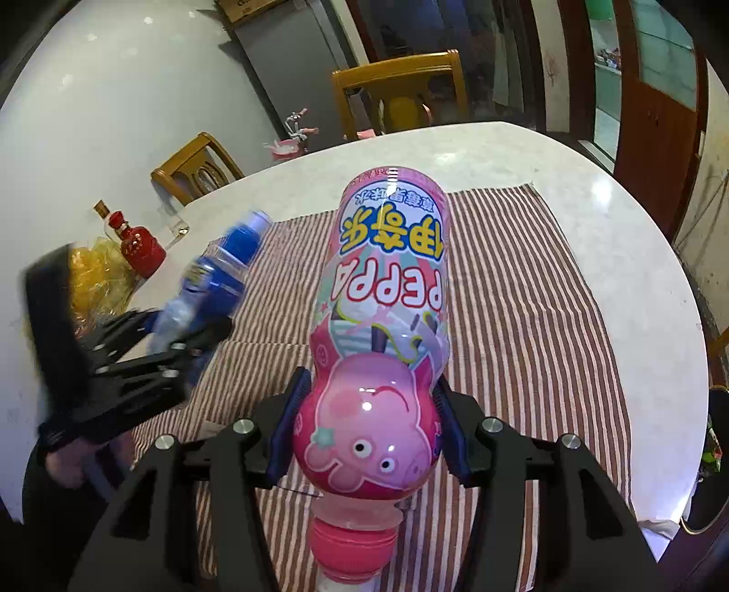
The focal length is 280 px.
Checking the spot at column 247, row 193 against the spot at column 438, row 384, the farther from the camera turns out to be the spot at column 247, row 193.
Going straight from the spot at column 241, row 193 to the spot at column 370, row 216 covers 0.68m.
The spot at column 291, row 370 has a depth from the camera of 0.27m.
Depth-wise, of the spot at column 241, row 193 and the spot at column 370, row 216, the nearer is the spot at column 370, row 216.
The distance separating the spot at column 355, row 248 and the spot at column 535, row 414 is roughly 0.19m.
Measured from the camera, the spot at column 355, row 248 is 0.10m away.
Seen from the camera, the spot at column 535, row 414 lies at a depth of 0.18m.
